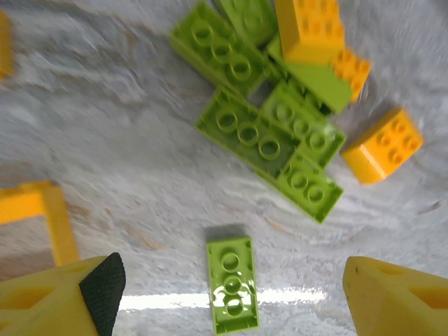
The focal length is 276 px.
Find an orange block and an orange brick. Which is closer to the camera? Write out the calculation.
Orange block: pixel (383, 143), depth ≈ 20.0 cm
Orange brick: pixel (308, 28), depth ≈ 15.3 cm
Depths: 15.3 < 20.0
Answer: orange brick
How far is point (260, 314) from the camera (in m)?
0.20
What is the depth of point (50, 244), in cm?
17.9
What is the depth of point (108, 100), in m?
0.18
